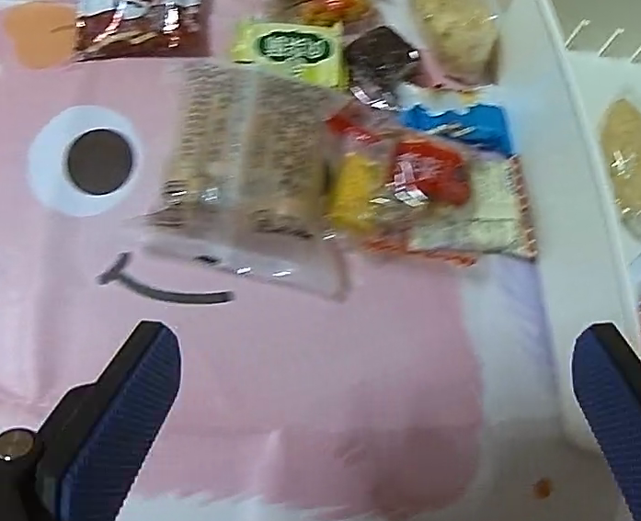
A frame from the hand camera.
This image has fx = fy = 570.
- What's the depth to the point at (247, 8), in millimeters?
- Somewhere near 354 millimeters.
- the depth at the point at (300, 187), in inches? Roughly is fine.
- 11 inches or so.
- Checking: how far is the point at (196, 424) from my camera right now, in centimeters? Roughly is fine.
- Close to 27 centimeters.
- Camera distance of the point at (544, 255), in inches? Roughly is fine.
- About 13 inches.
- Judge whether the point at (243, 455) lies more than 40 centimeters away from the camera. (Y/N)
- N
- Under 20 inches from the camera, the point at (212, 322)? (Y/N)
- Y
